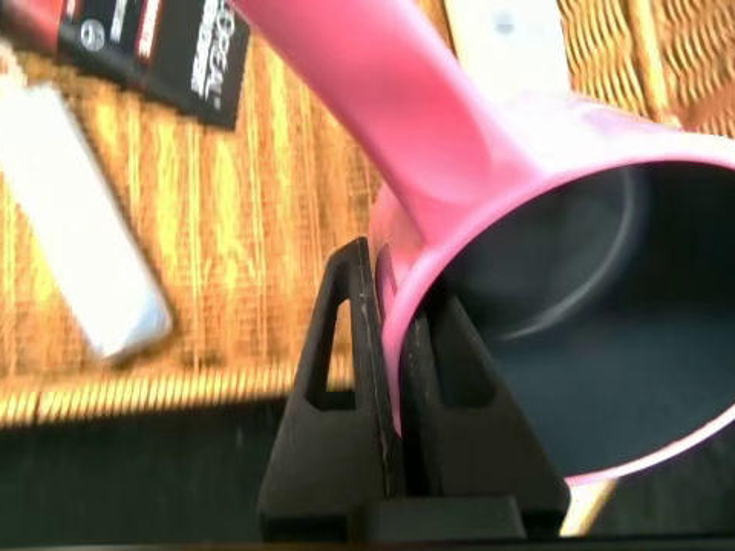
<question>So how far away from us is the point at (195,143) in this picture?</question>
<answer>Approximately 240 millimeters.</answer>
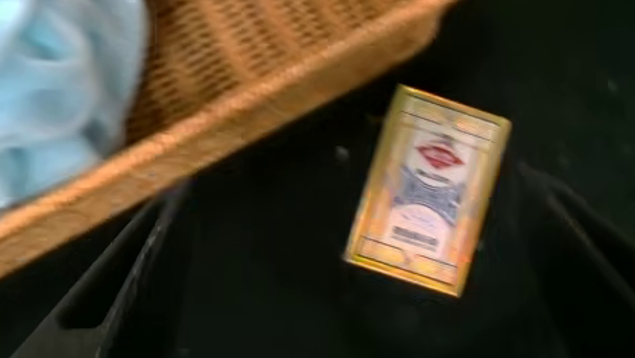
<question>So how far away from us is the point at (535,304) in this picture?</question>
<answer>Approximately 233 millimeters.</answer>
